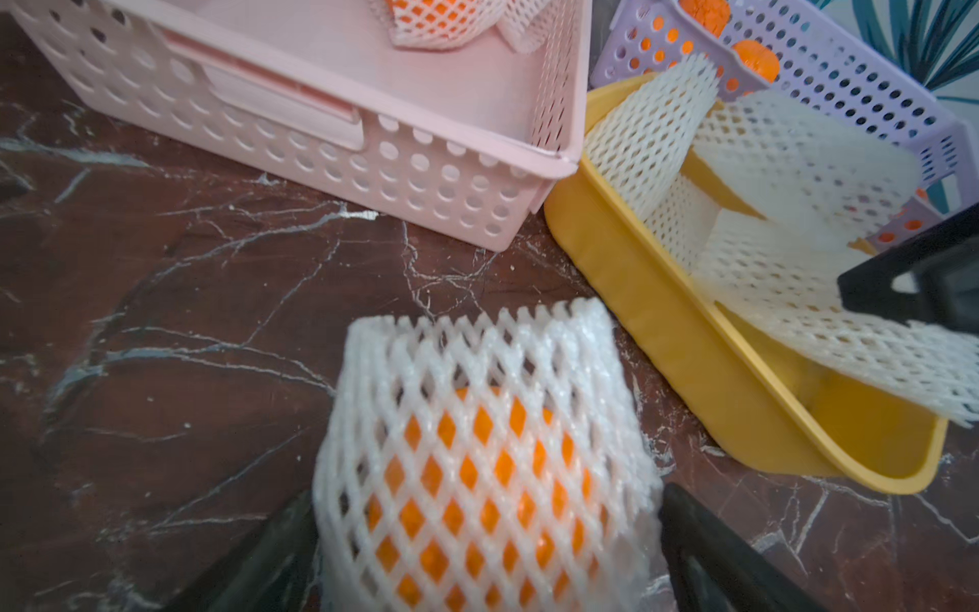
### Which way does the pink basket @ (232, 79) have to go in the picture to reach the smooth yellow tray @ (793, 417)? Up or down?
down

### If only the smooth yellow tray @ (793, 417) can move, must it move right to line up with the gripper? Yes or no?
No.

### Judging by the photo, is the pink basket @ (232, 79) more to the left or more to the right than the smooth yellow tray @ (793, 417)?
left

